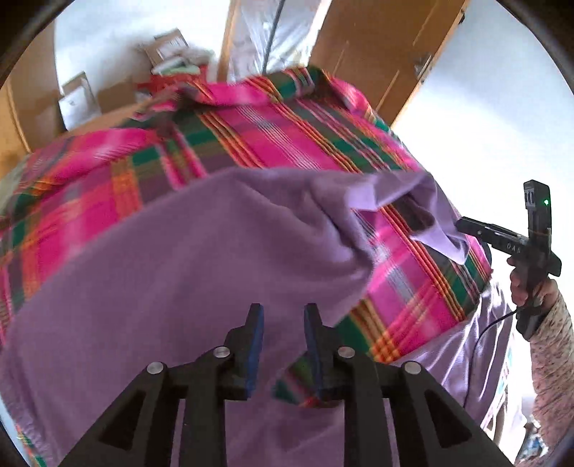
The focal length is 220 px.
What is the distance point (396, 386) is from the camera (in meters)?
0.061

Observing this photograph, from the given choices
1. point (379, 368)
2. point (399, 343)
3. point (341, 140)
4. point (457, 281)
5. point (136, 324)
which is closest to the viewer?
point (379, 368)

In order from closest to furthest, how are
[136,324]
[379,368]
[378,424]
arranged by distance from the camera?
[378,424], [379,368], [136,324]

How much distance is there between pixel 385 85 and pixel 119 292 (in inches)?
56.22

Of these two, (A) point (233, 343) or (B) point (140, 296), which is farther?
(B) point (140, 296)

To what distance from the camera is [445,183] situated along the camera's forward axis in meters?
1.084

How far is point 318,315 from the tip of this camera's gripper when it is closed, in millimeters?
32

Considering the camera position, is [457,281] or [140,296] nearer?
[140,296]

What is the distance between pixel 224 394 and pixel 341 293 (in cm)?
12.8

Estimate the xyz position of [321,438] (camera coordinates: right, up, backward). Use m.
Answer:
(0.028, -0.140, -0.121)

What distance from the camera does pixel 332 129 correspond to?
0.326m

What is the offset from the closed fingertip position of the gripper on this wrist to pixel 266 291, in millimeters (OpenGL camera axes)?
(-13, 6, -31)

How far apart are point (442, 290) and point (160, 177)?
0.358 m

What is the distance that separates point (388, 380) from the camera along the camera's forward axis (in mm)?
63

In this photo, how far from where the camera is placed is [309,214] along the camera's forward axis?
191 millimetres

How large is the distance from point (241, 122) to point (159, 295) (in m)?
0.260

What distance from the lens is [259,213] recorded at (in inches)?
7.33

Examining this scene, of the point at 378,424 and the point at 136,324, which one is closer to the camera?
the point at 378,424

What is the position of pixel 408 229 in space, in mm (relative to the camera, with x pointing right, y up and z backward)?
(161, 30, -252)

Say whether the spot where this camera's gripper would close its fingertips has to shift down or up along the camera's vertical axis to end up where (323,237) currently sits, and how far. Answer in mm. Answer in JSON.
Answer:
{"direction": "up", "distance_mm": 47}

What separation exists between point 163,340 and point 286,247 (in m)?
0.120

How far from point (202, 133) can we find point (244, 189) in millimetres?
132

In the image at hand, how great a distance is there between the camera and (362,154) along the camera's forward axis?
0.309 m

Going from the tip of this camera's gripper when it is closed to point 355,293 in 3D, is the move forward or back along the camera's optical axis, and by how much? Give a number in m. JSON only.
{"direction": "forward", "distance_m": 0.043}

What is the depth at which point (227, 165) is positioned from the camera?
227mm

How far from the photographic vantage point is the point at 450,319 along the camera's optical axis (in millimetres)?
206

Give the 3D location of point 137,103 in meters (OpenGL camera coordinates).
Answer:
(-0.260, 0.262, -0.255)
